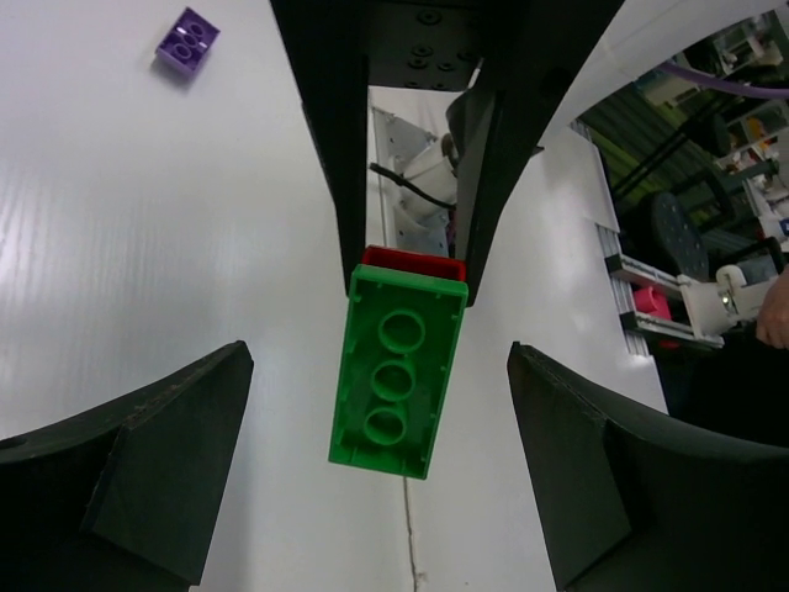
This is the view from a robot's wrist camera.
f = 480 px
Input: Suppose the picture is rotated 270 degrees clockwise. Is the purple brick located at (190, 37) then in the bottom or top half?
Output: bottom
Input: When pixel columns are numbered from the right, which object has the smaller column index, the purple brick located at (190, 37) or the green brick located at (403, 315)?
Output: the green brick
